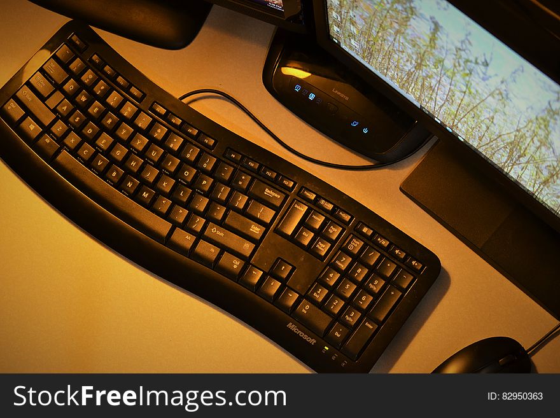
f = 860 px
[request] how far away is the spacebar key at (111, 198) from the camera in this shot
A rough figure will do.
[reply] Approximately 85 centimeters.
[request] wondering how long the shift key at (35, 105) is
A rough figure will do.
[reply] Approximately 5 centimeters.
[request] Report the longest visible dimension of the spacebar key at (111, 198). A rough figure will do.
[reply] Approximately 13 centimeters.
